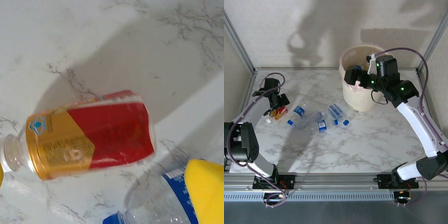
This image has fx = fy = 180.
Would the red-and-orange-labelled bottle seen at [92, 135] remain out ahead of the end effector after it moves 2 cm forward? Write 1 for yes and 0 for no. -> 1
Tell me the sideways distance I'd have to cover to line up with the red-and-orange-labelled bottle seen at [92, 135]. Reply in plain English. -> I'd say 0.1 cm left.
